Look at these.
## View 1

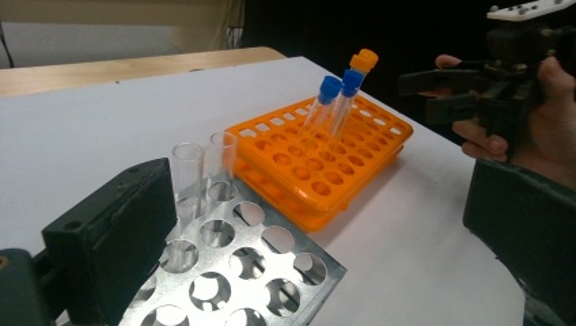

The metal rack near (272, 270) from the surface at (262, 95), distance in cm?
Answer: 35.0 cm
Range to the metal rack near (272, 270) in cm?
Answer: 14.9 cm
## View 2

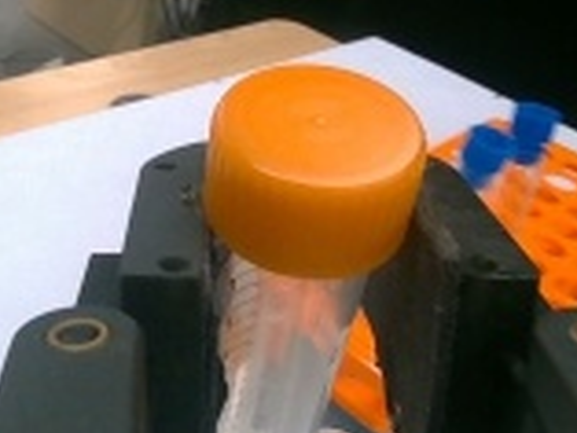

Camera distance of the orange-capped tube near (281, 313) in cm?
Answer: 8.9 cm
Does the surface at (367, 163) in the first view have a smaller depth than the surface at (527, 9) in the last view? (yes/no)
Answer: yes
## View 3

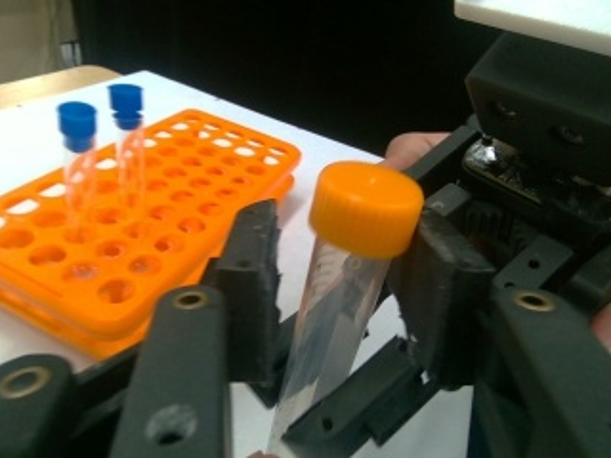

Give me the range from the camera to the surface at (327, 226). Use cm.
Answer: 8.6 cm
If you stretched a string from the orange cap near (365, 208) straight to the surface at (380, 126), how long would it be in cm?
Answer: 105.5 cm
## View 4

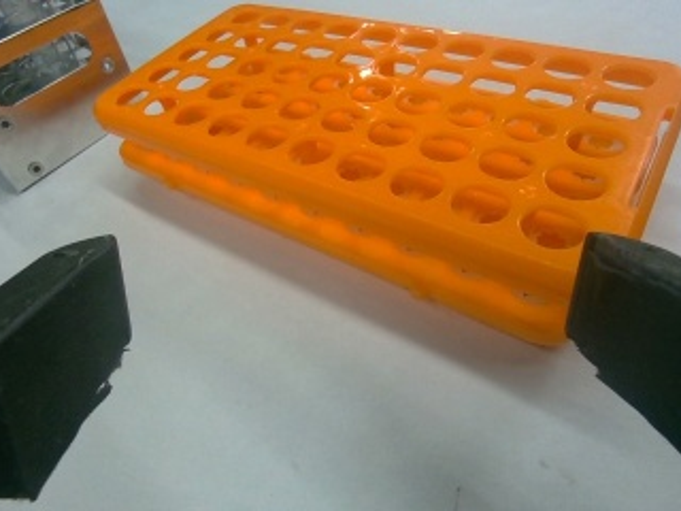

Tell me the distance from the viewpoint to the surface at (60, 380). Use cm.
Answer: 6.8 cm
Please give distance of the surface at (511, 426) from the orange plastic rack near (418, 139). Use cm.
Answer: 10.5 cm
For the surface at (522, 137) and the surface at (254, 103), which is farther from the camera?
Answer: the surface at (254, 103)
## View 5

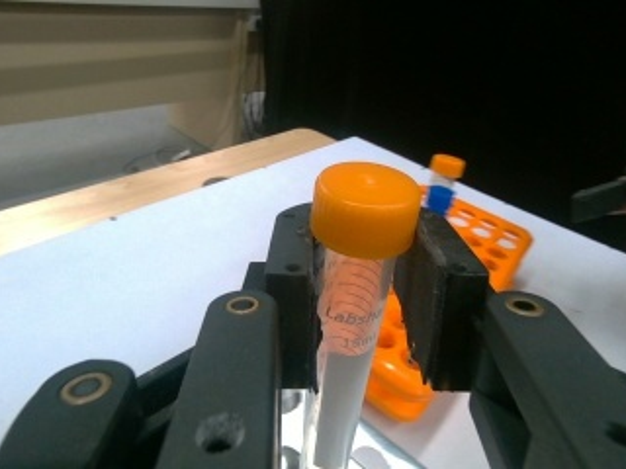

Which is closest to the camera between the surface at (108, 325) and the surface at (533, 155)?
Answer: the surface at (108, 325)
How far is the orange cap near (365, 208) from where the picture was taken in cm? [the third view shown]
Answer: 8.0 cm
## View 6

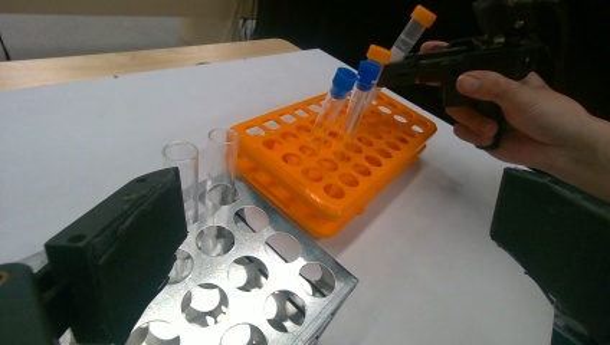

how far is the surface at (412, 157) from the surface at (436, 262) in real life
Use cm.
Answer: 11.9 cm
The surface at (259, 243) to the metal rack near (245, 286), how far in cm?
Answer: 2.3 cm
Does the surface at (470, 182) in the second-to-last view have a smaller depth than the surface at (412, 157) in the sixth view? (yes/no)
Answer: no
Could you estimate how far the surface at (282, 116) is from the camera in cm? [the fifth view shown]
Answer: 151.1 cm
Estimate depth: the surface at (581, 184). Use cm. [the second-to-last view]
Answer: 99.7 cm
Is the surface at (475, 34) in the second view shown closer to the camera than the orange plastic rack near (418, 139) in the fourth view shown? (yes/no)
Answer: no
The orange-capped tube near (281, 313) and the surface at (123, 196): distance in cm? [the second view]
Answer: 35.5 cm
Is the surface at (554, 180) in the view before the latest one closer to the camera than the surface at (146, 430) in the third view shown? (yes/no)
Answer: no
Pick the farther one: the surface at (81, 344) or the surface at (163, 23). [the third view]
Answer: the surface at (163, 23)
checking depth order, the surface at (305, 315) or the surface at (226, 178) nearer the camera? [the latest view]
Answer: the surface at (305, 315)
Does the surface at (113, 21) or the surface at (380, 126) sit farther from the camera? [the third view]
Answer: the surface at (113, 21)
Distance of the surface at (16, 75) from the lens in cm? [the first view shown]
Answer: 36.8 cm
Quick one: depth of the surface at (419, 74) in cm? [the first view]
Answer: 34.4 cm
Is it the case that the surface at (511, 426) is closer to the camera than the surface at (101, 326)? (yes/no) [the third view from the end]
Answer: no
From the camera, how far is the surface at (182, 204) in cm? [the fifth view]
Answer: 44.1 cm
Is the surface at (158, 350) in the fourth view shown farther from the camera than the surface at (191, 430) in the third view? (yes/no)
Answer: yes
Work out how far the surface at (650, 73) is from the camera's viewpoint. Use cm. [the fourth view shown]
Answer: 18.6 cm
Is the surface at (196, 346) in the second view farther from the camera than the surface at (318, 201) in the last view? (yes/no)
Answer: no
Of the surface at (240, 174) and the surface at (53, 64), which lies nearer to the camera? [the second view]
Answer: the surface at (240, 174)
